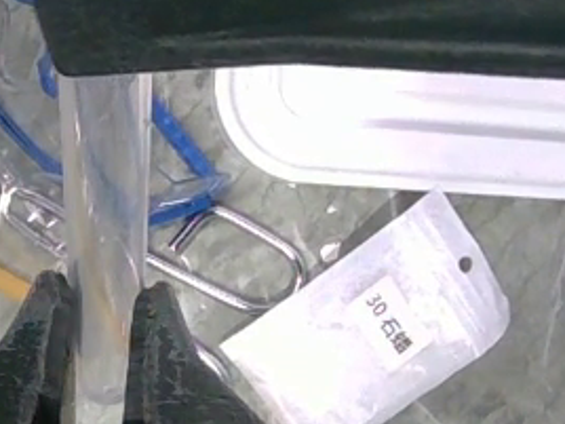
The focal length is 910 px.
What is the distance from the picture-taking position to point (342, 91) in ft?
1.062

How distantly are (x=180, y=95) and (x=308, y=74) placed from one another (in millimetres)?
45

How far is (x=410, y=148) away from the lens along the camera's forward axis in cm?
33.0

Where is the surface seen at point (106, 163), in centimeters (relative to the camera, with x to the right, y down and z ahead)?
(-2.5, -0.7, 12.8)

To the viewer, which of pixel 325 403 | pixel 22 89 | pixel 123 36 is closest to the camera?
pixel 123 36

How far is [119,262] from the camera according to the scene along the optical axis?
136mm

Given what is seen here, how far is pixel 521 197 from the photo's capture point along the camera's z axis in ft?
1.168

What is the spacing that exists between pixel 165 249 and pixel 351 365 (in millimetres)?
78

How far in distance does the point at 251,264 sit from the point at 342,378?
0.051 metres

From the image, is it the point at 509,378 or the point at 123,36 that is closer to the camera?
the point at 123,36

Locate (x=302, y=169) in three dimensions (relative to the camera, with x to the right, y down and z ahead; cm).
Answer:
(0.6, -1.5, 32.3)

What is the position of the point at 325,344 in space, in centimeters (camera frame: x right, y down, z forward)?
(1.4, 4.7, 32.9)

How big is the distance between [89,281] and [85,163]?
0.018 m

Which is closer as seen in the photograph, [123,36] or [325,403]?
[123,36]

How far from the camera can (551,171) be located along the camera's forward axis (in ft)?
1.134

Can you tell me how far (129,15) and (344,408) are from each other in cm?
25.3

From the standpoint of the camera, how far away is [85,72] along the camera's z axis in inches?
4.01

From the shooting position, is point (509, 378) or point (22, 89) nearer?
point (22, 89)

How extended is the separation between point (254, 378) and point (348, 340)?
0.036 meters

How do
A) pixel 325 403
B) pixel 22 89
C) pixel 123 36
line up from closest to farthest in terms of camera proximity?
pixel 123 36 < pixel 22 89 < pixel 325 403

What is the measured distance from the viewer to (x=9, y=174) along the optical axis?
0.303m

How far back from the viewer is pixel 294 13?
96 millimetres

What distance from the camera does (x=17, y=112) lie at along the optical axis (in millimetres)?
305
